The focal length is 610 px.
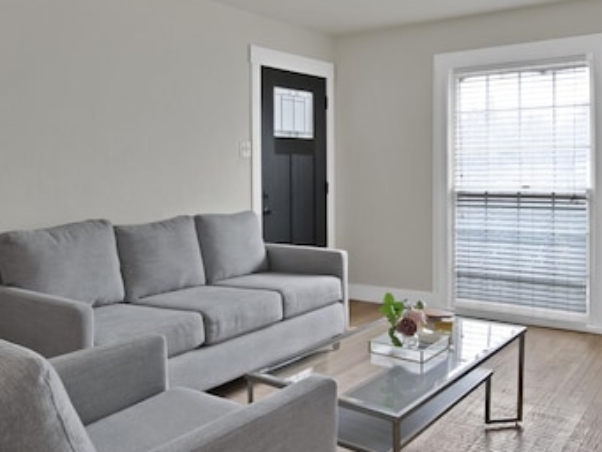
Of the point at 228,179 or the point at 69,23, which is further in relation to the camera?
the point at 228,179

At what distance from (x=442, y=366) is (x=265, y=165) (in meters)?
2.77

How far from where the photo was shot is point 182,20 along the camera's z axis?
4.21 metres

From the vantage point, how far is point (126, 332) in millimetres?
2943

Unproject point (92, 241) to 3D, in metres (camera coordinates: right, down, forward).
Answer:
(-1.14, 0.08, 3.41)

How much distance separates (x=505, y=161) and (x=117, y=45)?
305 centimetres

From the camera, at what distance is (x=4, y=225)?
11.0 ft

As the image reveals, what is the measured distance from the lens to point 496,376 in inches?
145

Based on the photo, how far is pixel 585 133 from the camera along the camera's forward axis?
445 cm

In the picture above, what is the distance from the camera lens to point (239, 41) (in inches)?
183

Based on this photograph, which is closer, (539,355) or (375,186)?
(539,355)

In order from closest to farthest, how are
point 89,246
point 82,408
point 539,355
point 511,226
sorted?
point 82,408, point 89,246, point 539,355, point 511,226

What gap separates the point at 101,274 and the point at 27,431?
2259 mm

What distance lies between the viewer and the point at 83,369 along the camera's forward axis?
204 cm

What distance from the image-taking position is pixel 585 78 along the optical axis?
14.4 feet

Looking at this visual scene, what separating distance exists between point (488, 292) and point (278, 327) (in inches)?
84.2

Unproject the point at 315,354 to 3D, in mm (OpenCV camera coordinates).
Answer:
(65, 558, 2747)

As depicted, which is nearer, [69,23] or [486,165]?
[69,23]

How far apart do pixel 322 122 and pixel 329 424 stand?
4108mm

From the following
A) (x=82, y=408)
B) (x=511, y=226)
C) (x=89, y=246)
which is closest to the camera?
(x=82, y=408)

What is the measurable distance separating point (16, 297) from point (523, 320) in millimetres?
3680

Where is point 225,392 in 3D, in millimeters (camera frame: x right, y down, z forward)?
(-421, 923, 3513)

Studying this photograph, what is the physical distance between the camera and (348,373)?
252 cm
